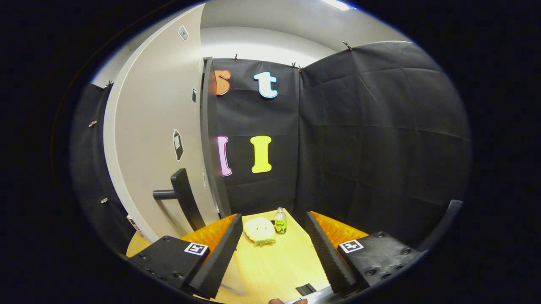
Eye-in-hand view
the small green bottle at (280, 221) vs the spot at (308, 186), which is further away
As for the small green bottle at (280, 221) and the spot at (308, 186), the farther away is the spot at (308, 186).

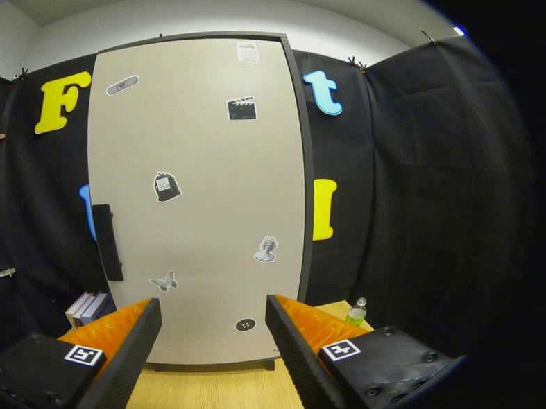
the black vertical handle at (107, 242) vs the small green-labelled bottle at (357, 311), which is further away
As for the black vertical handle at (107, 242) and the small green-labelled bottle at (357, 311), the farther away is the small green-labelled bottle.

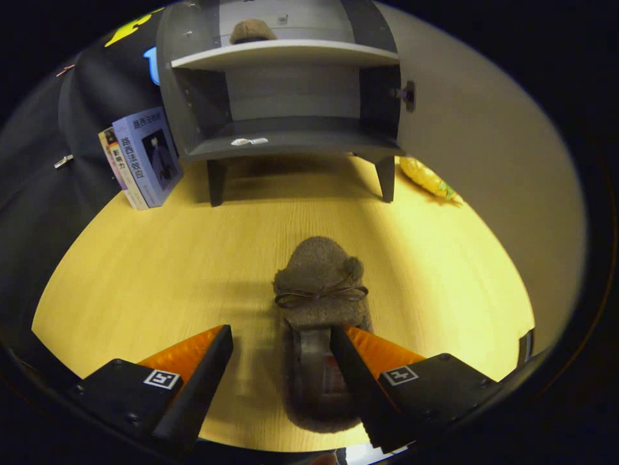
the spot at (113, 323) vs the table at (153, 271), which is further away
As for the spot at (113, 323) and the table at (153, 271), the farther away is the table at (153, 271).

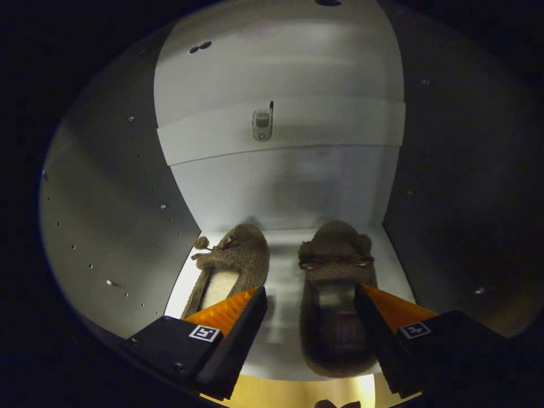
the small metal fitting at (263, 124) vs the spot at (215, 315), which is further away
As for the small metal fitting at (263, 124) and the spot at (215, 315), the farther away is the small metal fitting at (263, 124).

